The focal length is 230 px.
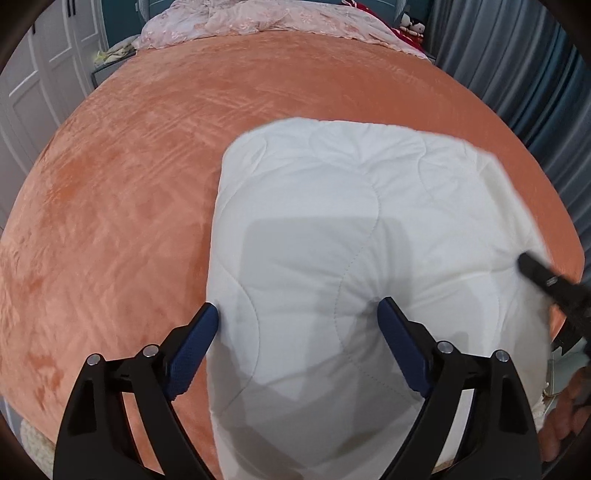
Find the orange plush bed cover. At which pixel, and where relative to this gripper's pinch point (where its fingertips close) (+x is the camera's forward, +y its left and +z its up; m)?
[129, 184], offset (0.101, 0.215, 0.108)

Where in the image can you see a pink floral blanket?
[258, 18]

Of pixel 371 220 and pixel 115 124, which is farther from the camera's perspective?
pixel 115 124

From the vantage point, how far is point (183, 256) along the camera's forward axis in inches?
7.64

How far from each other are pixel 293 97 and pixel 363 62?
1.485ft

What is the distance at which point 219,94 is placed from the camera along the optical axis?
353mm

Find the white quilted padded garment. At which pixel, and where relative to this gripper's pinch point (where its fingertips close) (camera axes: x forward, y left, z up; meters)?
[351,221], offset (0.006, -0.035, 0.047)

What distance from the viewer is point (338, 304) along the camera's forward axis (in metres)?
0.115

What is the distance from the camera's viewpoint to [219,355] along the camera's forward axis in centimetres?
10.8

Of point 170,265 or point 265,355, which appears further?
point 170,265

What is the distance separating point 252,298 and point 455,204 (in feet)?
0.532

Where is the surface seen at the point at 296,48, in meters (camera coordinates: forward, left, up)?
(0.574, -0.005, 0.658)

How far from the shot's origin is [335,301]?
0.116 metres

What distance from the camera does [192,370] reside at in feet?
0.254

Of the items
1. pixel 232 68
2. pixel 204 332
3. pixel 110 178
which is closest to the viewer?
pixel 204 332

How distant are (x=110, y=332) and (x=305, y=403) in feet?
0.610

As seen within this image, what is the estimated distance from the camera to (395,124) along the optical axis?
1.121ft

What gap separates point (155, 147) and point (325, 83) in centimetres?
36.4

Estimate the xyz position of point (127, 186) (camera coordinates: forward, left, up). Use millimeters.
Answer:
(230, 217, 70)

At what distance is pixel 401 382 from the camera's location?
0.300 feet
